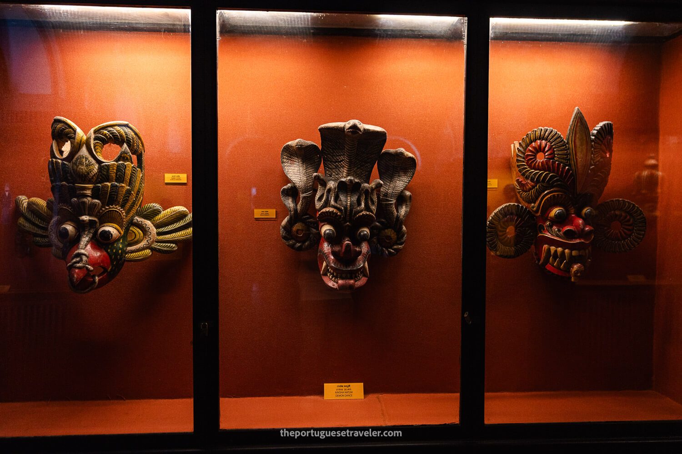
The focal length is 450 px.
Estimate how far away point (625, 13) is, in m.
1.105
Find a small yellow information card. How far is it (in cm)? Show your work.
Location: (343, 391)
Edge pixels: (324, 391), (364, 391)
Size in pixels = 364 − 324 = 40 px
Actual size ≈ 11.1 cm
Depth = focal length × actual size / size in pixels = 450 × 11.1 / 40 = 124.9 cm
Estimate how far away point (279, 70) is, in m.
1.255
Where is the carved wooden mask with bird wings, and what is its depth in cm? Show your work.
Location: (99, 206)
Edge pixels: (63, 118), (121, 267)
Size in pixels = √((121 − 63)² + (267 − 118)²) = 160 px
Actual size ≈ 39.3 cm
Depth = focal length × actual size / size in pixels = 450 × 39.3 / 160 = 110.5 cm
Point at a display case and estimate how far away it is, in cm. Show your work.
Location: (283, 279)
Edge pixels: (338, 13), (338, 425)
Size in pixels = 425 − 13 = 412 px
Actual size ≈ 114.1 cm
Depth = focal length × actual size / size in pixels = 450 × 114.1 / 412 = 124.6 cm
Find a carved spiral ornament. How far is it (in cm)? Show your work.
Location: (543, 166)
Edge pixels: (531, 204), (551, 128)
Size in pixels = √((551 − 531)² + (204 − 128)²) = 79 px
Actual size ≈ 20.8 cm
Depth = focal length × actual size / size in pixels = 450 × 20.8 / 79 = 118.5 cm
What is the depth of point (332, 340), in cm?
127.7
